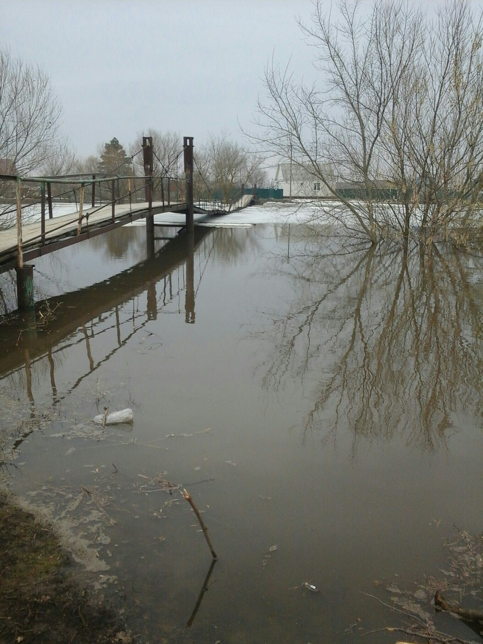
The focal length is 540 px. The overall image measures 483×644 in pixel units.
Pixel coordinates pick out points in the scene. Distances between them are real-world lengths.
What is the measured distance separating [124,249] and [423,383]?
11370mm

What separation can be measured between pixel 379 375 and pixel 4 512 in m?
3.44

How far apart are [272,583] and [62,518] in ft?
3.83

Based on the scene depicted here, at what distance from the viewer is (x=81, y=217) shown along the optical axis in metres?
8.43

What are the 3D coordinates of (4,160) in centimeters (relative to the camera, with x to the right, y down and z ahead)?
(-493, -336, 1130)

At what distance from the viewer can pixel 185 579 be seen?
8.22 feet

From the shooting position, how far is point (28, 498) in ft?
9.97

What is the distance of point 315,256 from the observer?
13867 mm

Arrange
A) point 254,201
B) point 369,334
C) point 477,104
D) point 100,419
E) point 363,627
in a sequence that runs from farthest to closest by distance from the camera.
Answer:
point 254,201, point 477,104, point 369,334, point 100,419, point 363,627

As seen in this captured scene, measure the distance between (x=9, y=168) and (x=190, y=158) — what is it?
24.4ft

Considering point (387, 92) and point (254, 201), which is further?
point (254, 201)

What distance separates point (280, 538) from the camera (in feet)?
9.21

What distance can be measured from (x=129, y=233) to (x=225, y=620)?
61.3 ft

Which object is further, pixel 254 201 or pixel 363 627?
pixel 254 201

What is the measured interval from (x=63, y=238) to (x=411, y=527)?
696 cm

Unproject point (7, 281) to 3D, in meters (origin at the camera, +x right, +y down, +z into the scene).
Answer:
(-4.06, -0.69, 9.40)

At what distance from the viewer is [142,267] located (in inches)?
461

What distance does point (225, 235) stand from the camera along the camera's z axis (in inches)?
739

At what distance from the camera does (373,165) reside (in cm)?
1479

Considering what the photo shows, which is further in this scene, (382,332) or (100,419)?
(382,332)

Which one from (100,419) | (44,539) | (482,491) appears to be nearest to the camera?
(44,539)

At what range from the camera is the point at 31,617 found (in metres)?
2.21

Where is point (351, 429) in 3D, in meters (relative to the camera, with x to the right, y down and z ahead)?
(0.81, 0.80, 4.02)
